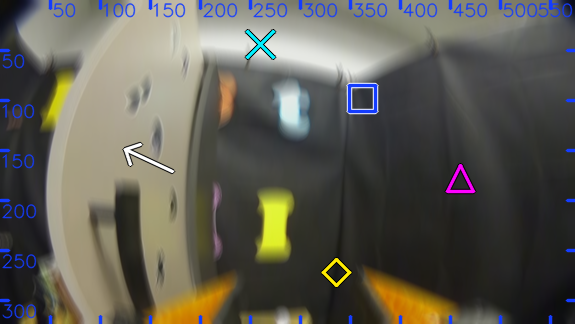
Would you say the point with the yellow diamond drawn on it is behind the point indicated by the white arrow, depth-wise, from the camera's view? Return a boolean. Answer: True
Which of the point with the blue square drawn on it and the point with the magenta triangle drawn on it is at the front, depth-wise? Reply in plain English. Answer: Of the point with the blue square drawn on it and the point with the magenta triangle drawn on it, the lower depth value goes to the point with the magenta triangle drawn on it.
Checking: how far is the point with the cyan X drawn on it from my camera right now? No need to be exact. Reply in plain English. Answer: The distance between the lens and the point with the cyan X drawn on it is 1.13 metres.
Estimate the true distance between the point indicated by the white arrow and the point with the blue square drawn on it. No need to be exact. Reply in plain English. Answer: A string stretched from the point indicated by the white arrow to the point with the blue square drawn on it would measure 1.06 metres.
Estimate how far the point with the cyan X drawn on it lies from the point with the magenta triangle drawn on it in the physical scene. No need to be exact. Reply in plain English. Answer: In the real scene, the point with the magenta triangle drawn on it and the point with the cyan X drawn on it are separated by 1.20 metres, point to point.
